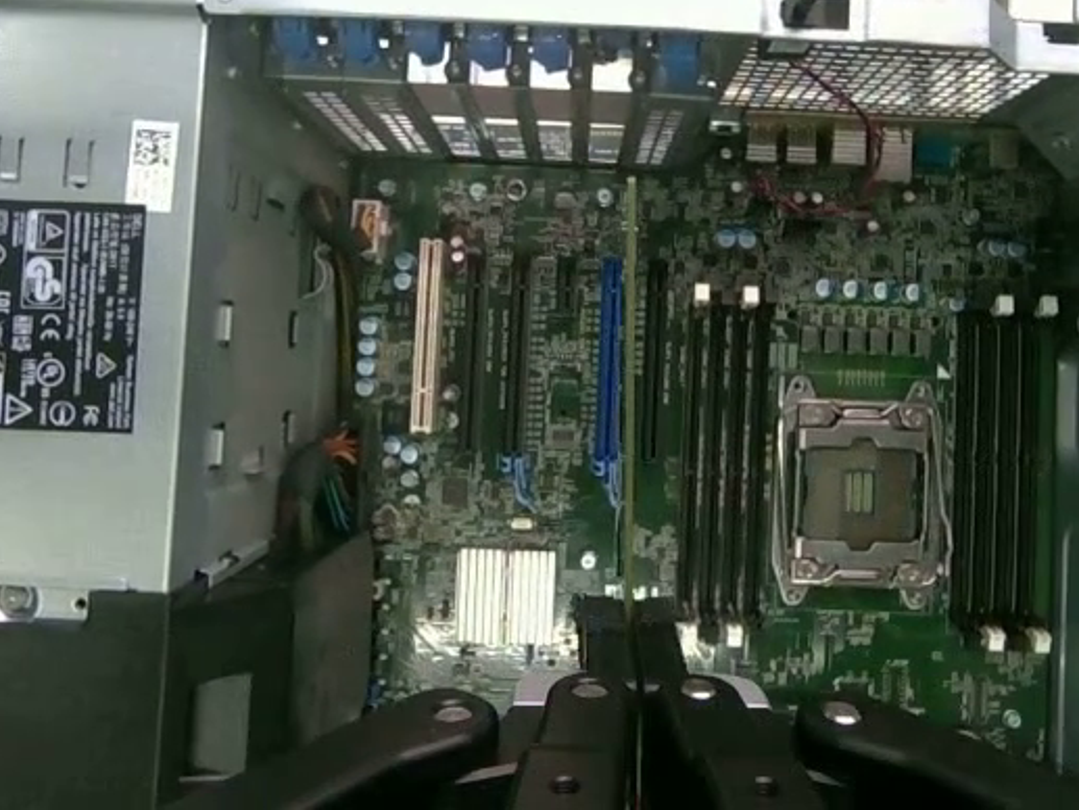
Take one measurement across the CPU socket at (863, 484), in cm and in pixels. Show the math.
Physical span ≈ 8.2 cm
Edge pixels: (860, 585), (866, 402)
Span in the image = √((866 − 860)² + (585 − 402)²) = 183 px
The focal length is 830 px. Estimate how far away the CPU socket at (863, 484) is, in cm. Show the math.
Depth = focal length × physical span ÷ span in the image = 830 × 8.2 ÷ 183 = 37.2 cm
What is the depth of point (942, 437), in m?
0.374
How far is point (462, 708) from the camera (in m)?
0.100
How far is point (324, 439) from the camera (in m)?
0.328
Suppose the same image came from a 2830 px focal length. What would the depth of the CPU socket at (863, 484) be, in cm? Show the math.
Depth = focal length × physical span ÷ span in the image = 2830 × 8.2 ÷ 183 = 126.8 cm
